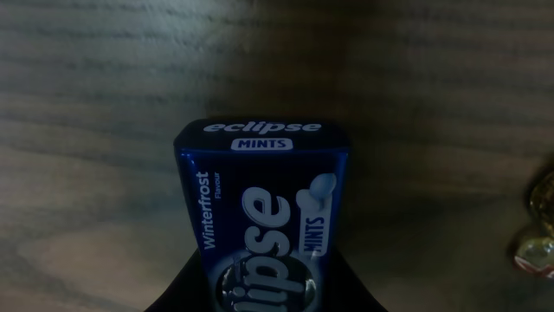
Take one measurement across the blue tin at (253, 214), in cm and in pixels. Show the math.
Real size ≈ 3.4 cm
Opposite edges: (190, 214), (337, 214)
Apparent size = 337 - 190 = 147 px
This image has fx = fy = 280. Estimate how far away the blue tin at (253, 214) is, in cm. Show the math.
Depth = focal length * real size / apparent size = 280 * 3.4 / 147 = 6.5 cm
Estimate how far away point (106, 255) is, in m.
0.10
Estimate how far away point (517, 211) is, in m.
0.09
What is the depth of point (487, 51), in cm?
7.1
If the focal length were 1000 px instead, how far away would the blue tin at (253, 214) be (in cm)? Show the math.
Depth = focal length * real size / apparent size = 1000 * 3.4 / 147 = 23.1 cm
